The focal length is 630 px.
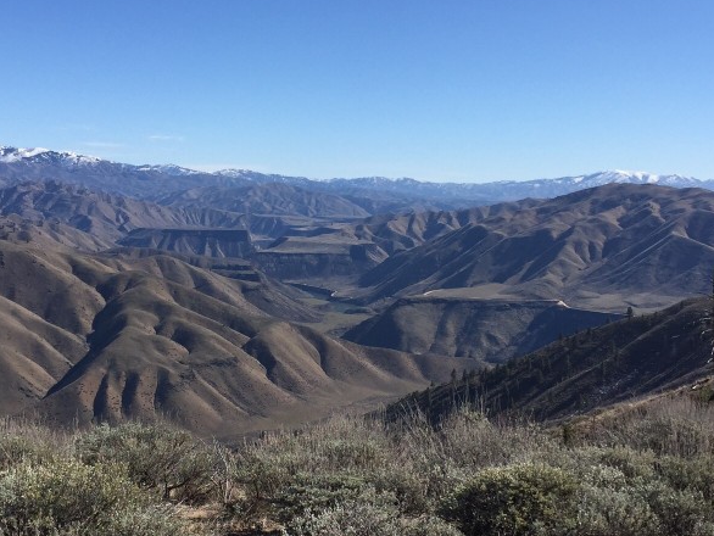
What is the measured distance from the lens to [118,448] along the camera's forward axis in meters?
10.5

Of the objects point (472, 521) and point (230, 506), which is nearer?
point (472, 521)

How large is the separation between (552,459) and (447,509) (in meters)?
3.78

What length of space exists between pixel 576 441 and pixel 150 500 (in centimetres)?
1356

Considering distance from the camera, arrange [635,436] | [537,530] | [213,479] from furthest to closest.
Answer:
1. [635,436]
2. [213,479]
3. [537,530]

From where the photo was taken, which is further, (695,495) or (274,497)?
(274,497)

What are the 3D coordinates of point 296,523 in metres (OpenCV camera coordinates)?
(-0.71, 3.01, 7.16)

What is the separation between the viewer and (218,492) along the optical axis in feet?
36.0

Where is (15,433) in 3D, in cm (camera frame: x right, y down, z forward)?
(-784, 384, 1406)

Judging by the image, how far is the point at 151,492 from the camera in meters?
8.94

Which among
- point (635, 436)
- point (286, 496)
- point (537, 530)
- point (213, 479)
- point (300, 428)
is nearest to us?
point (537, 530)

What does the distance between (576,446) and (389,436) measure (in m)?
6.02

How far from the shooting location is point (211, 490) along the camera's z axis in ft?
35.8

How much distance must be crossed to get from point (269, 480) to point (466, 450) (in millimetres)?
5157

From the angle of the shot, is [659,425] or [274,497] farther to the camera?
[659,425]

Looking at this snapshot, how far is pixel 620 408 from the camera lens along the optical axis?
47.9m

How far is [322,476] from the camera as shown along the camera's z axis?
9.73 meters

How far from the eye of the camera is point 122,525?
6.37 metres

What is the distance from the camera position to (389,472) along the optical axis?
1015cm

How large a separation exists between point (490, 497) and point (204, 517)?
4.60 metres

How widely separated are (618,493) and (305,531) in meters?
3.70

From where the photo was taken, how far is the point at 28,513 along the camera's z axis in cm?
663

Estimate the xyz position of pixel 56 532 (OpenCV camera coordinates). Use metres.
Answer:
(-3.00, 2.67, 6.07)
